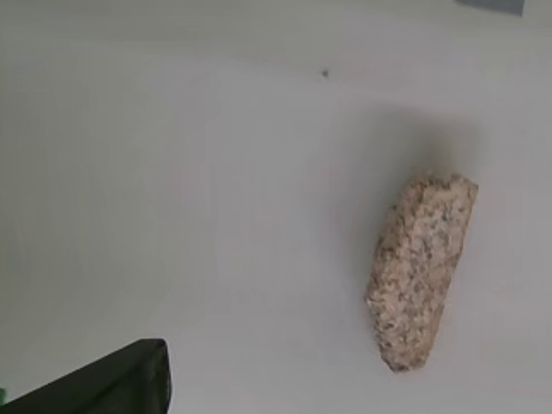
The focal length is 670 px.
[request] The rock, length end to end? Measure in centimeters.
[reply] about 6.3 centimeters
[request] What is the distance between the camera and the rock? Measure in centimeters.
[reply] about 20.2 centimeters
